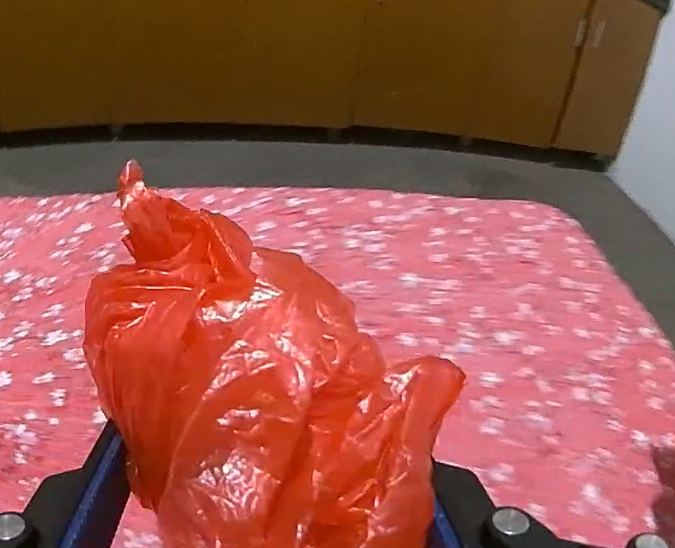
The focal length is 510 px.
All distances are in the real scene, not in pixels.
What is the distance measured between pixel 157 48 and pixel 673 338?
1.664 meters

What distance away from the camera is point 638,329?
0.336 m

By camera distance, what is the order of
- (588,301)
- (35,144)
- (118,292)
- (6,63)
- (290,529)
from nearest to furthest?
(290,529)
(118,292)
(588,301)
(6,63)
(35,144)

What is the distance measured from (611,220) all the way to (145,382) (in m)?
1.834

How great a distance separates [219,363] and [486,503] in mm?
54

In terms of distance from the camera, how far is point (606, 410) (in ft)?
0.889

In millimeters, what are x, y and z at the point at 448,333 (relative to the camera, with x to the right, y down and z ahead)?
(67, 35, 300)

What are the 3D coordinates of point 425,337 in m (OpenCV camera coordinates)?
(0.052, 0.036, 0.295)

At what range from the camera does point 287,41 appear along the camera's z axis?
54.92 inches

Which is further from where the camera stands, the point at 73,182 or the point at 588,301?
the point at 73,182

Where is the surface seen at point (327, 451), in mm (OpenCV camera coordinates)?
(-1, 29, 81)

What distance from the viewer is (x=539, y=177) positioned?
68.32 inches

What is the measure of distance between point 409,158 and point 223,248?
162.0cm

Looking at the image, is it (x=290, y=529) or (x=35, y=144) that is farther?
(x=35, y=144)

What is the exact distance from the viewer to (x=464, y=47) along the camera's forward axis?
4.910ft

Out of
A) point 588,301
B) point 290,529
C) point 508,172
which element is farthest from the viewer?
point 508,172

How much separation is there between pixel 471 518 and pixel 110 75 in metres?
1.568

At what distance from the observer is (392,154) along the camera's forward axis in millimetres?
1650

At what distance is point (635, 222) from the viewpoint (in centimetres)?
164.0

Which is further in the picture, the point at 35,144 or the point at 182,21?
the point at 35,144

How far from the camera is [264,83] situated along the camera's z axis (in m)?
1.468

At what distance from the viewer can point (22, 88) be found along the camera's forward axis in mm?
1276

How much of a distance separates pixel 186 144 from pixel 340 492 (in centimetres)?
158.3
